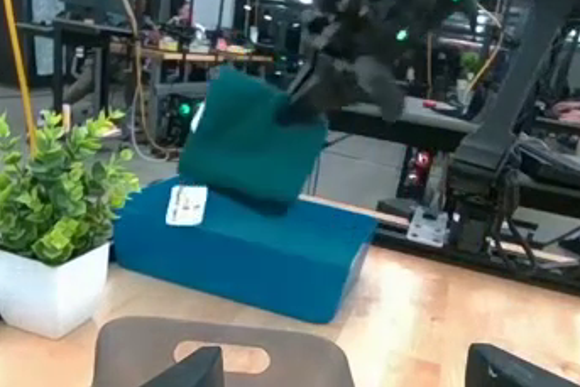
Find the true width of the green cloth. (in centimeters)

It measures about 13 cm.

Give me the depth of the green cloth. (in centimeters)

The camera is 57 cm from the green cloth.

